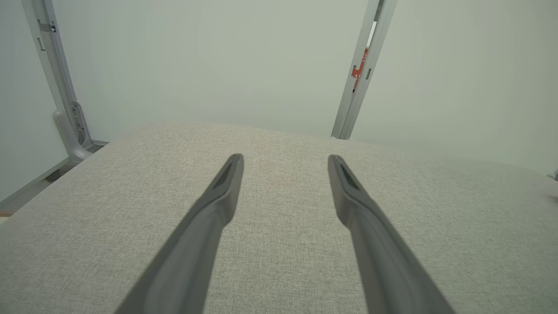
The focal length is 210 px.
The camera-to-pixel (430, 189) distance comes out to 35 cm.
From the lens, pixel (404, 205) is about 30 cm away.
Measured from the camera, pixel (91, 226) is 22 cm away.
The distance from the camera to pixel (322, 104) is 76 cm.
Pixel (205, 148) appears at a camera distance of 37 cm.
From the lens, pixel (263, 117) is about 79 cm away.
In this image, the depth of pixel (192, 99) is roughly 76 cm.
